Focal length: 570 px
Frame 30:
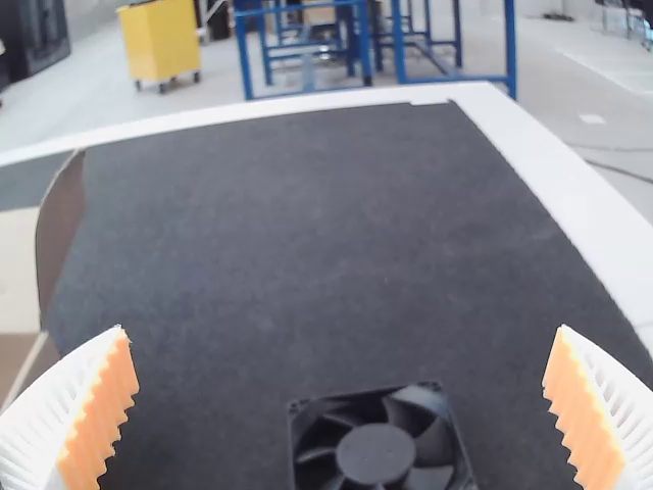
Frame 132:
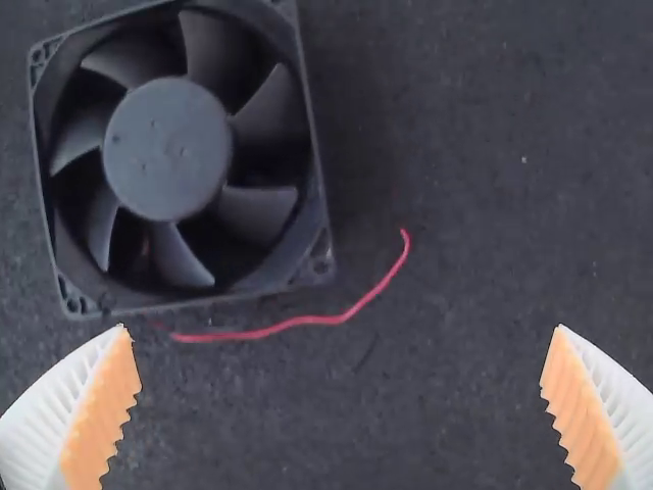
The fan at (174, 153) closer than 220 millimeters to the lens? Yes.
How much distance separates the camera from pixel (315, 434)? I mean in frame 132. 208 millimeters.
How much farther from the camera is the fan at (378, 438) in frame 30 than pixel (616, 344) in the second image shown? 90 millimeters.
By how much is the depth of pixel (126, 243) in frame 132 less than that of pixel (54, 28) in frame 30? 5505 millimeters.
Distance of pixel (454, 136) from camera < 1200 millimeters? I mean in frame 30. Yes.
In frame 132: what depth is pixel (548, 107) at 187 millimeters.
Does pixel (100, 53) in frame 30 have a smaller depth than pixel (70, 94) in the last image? No.
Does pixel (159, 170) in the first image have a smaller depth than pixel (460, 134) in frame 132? No.
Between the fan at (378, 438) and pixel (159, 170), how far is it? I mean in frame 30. 589 millimeters.
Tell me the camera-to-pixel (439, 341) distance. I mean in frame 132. 202 millimeters.
